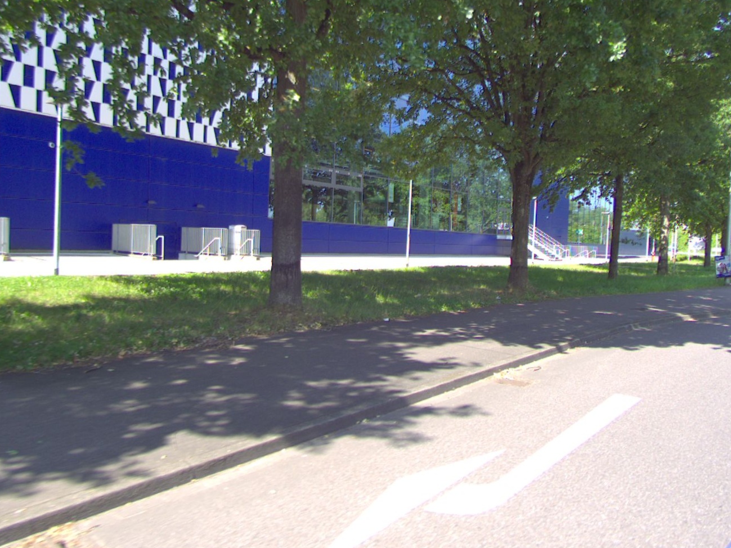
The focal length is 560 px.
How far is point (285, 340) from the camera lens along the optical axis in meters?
7.96

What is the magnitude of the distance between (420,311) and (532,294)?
588 centimetres

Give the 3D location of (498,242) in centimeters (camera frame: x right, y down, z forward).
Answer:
(1115, -257, 4845)

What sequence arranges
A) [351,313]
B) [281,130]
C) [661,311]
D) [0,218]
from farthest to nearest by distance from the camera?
[0,218] > [661,311] > [351,313] > [281,130]

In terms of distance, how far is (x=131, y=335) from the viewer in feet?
23.7

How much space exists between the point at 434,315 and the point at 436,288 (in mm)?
5367

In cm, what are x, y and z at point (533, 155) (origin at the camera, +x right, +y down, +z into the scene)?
(492, -340, 1698)

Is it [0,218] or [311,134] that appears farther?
[0,218]

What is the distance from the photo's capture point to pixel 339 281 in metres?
16.5

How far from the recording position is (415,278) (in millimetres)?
19532

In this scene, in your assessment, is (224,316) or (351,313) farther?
(351,313)

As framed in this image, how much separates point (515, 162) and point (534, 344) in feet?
28.0

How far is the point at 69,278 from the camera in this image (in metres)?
12.1

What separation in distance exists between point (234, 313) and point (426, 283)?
10248 millimetres

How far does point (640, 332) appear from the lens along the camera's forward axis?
37.0 feet

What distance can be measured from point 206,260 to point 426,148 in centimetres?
964

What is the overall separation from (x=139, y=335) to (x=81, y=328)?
2.91 ft

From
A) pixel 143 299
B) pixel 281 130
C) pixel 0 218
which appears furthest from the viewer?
pixel 0 218

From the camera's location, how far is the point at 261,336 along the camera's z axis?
317 inches

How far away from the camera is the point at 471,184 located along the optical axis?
6331cm

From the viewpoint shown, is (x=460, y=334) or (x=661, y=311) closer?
(x=460, y=334)

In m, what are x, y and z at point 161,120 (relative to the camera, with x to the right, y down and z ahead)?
(-2.77, -2.00, 7.31)

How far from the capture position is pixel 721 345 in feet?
32.7
